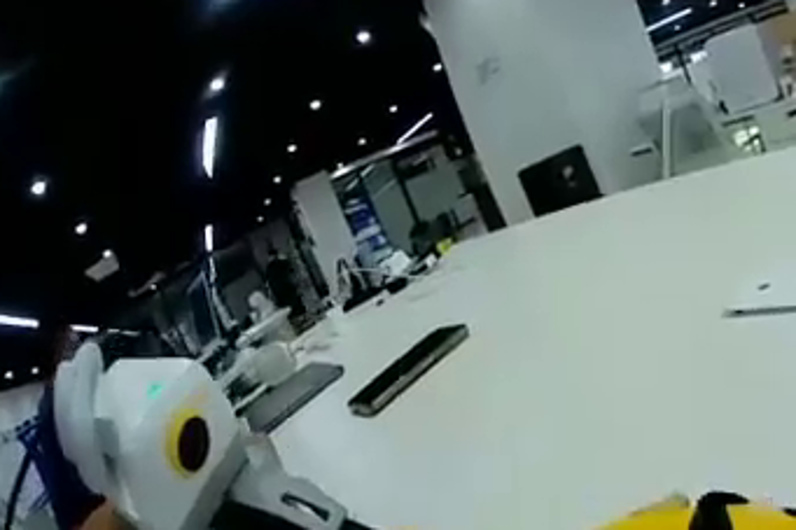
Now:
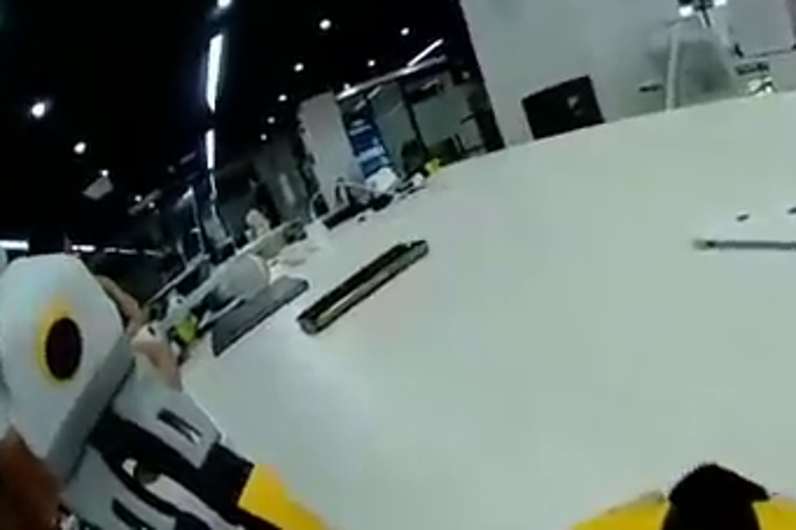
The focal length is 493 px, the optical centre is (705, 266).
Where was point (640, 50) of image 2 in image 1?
[628, 114]
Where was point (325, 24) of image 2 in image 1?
[316, 105]
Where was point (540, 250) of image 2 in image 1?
[579, 328]
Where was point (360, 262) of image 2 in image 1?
[403, 347]
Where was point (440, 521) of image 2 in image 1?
out of view
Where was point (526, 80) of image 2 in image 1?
[520, 154]
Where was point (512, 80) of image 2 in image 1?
[506, 155]
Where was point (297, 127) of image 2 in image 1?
[293, 208]
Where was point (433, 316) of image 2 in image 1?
[490, 395]
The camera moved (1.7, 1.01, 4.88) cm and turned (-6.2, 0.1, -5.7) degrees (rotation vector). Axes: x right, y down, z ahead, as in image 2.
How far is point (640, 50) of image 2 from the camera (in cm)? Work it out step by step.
In image 1: (628, 114)
Lens distortion: too large to triangulate
Estimated depth ≈ 272.0 cm
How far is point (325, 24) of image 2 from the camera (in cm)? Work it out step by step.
In image 1: (316, 105)
Lens distortion: too large to triangulate
Estimated depth ≈ 323.4 cm
